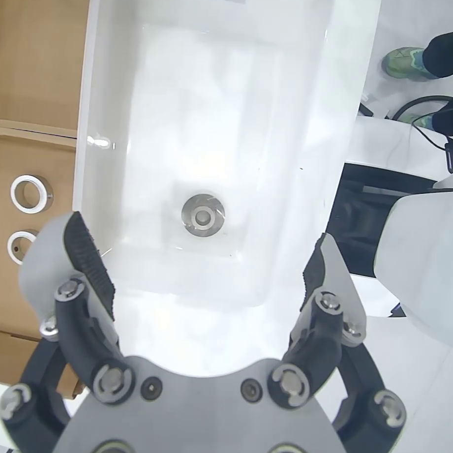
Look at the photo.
Any idea how far the tray @ 87,109 is from the hub @ 203,215? Tell me briefly.
Straight line: 6.4 inches.

